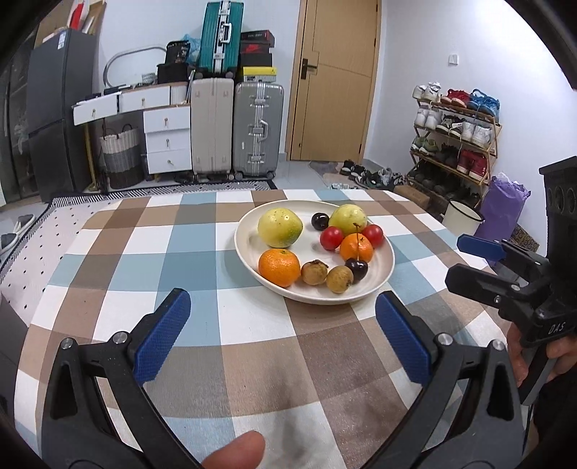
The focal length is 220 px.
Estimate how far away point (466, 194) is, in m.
1.129
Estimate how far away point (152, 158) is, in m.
1.357
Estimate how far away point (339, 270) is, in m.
0.211
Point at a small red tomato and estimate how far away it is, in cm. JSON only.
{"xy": [331, 238], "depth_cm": 26.8}
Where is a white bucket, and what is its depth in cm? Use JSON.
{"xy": [461, 220], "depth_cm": 89.9}
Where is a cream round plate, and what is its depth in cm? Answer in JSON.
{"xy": [249, 246], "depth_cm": 27.0}
